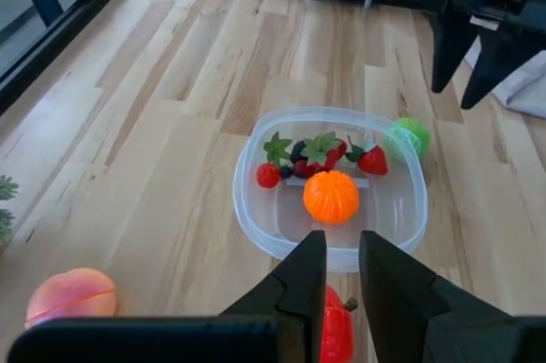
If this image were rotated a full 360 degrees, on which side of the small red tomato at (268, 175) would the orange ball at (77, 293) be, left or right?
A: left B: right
A
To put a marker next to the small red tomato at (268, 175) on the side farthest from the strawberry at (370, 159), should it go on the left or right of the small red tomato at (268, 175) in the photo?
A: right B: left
B
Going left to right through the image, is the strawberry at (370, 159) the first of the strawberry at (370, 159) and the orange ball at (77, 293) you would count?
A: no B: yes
A
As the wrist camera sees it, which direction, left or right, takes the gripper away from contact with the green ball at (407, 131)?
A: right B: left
B
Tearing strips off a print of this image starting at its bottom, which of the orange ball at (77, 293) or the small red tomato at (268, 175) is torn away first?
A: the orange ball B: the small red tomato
A
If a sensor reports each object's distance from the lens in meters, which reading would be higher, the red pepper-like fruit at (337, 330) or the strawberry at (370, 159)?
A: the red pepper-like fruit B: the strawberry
B
